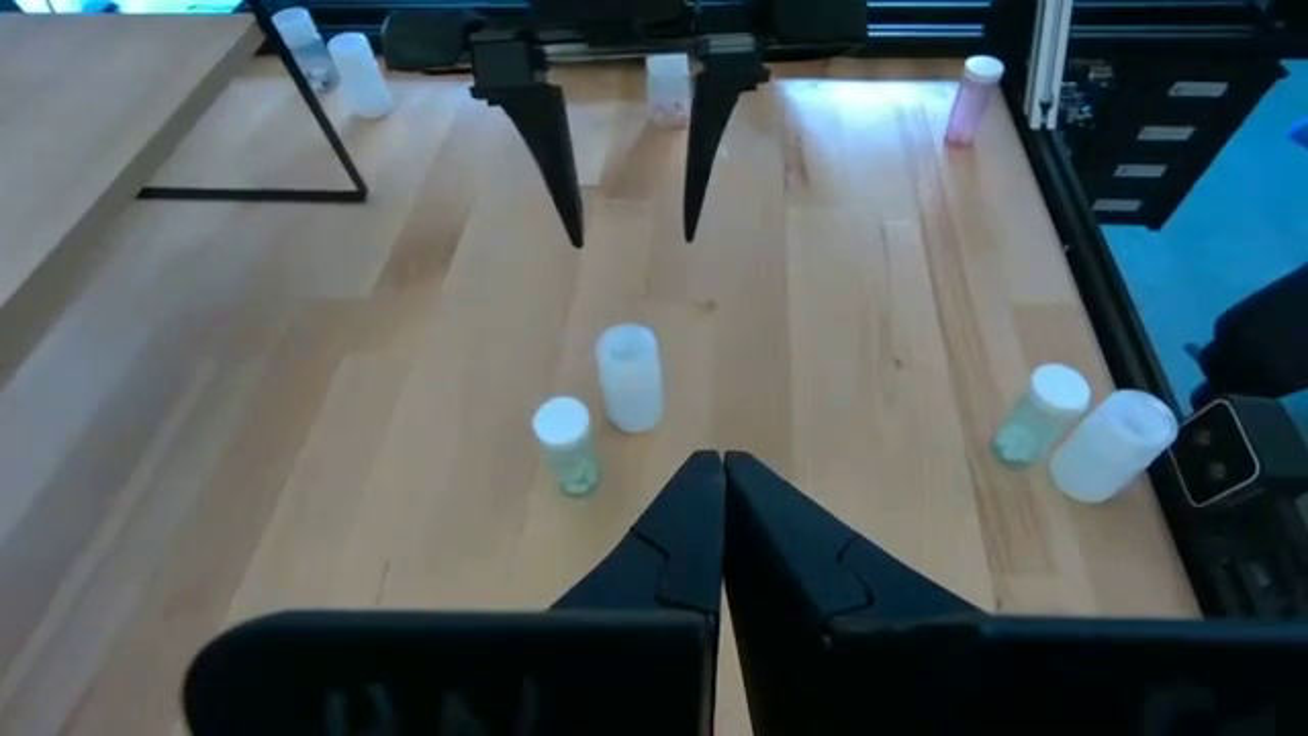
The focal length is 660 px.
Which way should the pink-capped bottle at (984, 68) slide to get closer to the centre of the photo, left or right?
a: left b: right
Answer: a
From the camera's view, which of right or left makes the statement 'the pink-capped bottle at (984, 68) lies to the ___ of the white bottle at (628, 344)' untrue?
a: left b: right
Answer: a
